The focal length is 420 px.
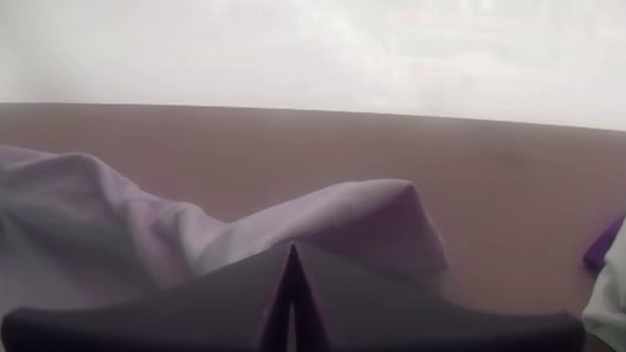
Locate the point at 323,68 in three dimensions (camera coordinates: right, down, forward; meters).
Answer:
(0.014, -0.143, 0.543)

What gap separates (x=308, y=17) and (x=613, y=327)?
457mm

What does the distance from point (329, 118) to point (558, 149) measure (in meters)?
0.202

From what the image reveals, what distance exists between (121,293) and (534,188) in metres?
0.315

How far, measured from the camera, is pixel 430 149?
32.7 centimetres

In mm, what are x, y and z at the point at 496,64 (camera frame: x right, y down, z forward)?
(229, -134, 468)

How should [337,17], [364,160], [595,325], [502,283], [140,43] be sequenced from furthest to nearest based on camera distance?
[140,43] > [337,17] > [364,160] > [502,283] > [595,325]

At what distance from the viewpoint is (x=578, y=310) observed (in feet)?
0.757

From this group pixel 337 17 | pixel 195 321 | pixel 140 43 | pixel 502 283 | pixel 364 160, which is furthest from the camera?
pixel 140 43

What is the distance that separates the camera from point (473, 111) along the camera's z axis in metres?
0.532

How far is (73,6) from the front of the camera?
1.768ft

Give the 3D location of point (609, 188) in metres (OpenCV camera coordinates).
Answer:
(0.240, 0.015, 0.276)

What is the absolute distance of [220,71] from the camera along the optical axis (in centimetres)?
58.6

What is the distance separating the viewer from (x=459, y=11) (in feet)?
1.414

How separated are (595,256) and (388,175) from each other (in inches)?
6.76

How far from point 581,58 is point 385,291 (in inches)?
19.87

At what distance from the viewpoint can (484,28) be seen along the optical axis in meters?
0.437

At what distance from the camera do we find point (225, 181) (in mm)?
339

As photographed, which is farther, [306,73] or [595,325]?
[306,73]

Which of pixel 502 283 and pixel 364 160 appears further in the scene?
pixel 364 160

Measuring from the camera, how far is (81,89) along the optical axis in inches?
26.63

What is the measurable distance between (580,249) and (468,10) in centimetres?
29.8

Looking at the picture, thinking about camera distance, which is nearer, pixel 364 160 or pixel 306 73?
pixel 364 160
